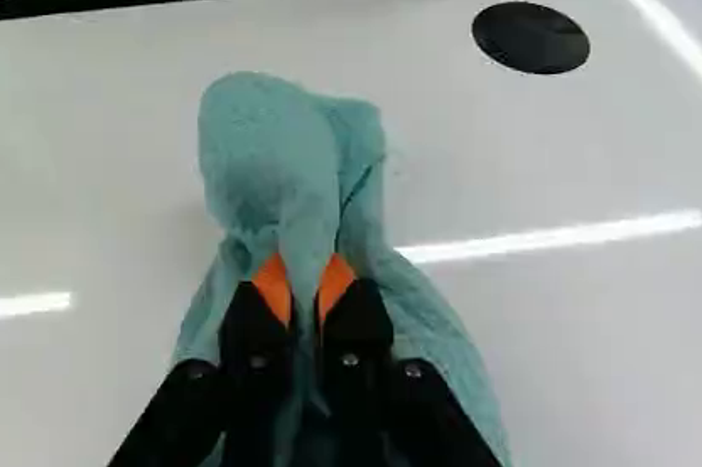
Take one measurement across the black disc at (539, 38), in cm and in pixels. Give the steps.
Real span: about 9.2 cm
Edge pixels: (473, 38), (588, 38)
Span in pixels = 588 - 473 = 115 px
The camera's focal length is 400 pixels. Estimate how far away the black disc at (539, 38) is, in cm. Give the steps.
Distance = focal length * real span / span in pixels = 400 * 9.2 / 115 = 32.0 cm
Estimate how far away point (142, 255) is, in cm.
22.2
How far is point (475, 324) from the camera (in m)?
0.201
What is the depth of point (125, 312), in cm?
20.5
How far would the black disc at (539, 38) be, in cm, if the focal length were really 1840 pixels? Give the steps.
Distance = focal length * real span / span in pixels = 1840 * 9.2 / 115 = 147.2 cm
